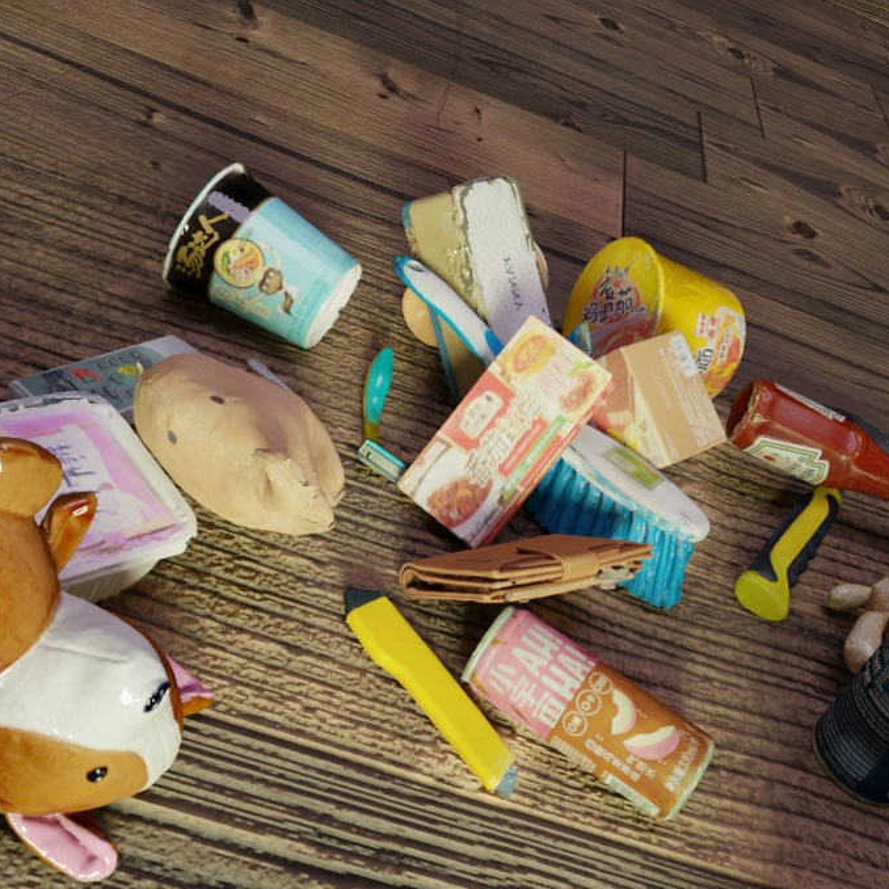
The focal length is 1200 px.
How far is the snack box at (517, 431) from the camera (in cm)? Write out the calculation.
Edges: (574, 346), (436, 521)
Physical span across the line of sight ~ 15.3 cm
Span in the image = sqrt((574 - 436)**2 + (521 - 346)**2) = 223 px
Depth = focal length * physical span / span in the image = 1200 * 15.3 / 223 = 82.3 cm
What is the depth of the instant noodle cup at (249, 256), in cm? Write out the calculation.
Edges: (186, 211), (341, 312)
Physical span across the line of sight ~ 14.1 cm
Span in the image = sqrt((341 - 186)**2 + (312 - 211)**2) = 185 px
Depth = focal length * physical span / span in the image = 1200 * 14.1 / 185 = 91.5 cm
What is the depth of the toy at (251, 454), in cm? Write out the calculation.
Edges: (133, 397), (344, 486)
Physical span across the line of sight ~ 13.3 cm
Span in the image = sqrt((344 - 133)**2 + (486 - 397)**2) = 229 px
Depth = focal length * physical span / span in the image = 1200 * 13.3 / 229 = 69.7 cm
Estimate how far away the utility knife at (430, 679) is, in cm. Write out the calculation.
Edges: (346, 587), (512, 791)
Physical span across the line of sight ~ 15.5 cm
Span in the image = sqrt((512 - 346)**2 + (791 - 587)**2) = 263 px
Depth = focal length * physical span / span in the image = 1200 * 15.5 / 263 = 70.7 cm
